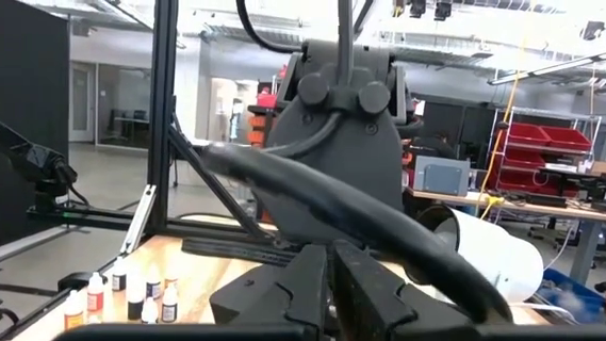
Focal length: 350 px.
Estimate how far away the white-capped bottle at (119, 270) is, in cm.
50.4
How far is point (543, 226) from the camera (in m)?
3.927
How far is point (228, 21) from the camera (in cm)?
464.1
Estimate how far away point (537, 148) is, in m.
3.837
